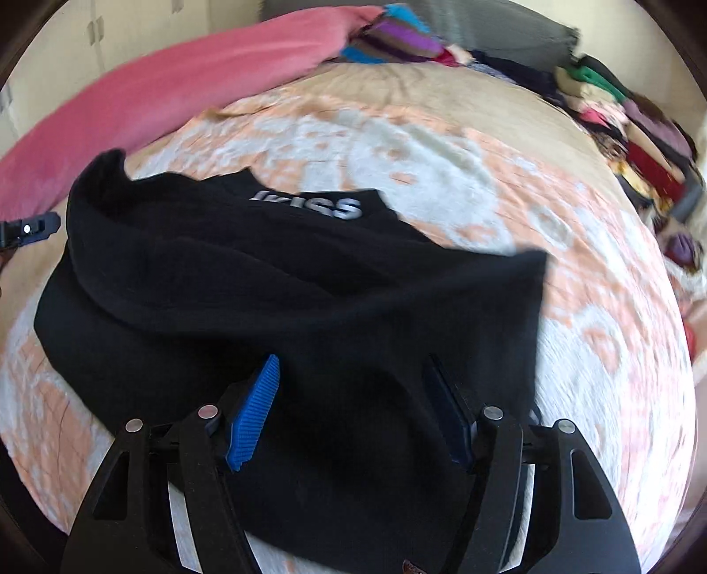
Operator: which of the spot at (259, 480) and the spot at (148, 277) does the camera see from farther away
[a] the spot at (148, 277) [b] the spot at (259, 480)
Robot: [a] the spot at (148, 277)
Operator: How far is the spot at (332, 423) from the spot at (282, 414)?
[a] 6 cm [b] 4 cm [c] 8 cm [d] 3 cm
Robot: [d] 3 cm
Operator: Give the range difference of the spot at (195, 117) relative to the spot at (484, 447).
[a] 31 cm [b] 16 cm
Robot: [a] 31 cm
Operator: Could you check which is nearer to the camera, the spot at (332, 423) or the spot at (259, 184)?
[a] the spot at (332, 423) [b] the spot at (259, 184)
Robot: [a] the spot at (332, 423)
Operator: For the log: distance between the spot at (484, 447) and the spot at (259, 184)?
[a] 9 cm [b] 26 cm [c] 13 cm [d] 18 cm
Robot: [b] 26 cm
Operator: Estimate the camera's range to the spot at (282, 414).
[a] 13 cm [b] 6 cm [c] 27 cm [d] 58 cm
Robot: [a] 13 cm
